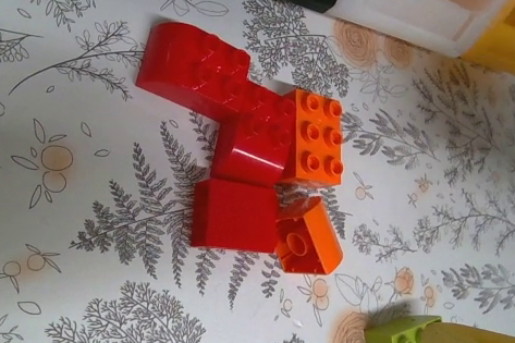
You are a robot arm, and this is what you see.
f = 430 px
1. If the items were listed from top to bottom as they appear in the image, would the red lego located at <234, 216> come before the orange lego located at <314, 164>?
no
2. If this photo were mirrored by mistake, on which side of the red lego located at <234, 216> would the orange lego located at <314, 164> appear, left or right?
left
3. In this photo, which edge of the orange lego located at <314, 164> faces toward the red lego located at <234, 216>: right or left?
left
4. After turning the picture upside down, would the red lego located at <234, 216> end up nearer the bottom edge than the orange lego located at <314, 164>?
no
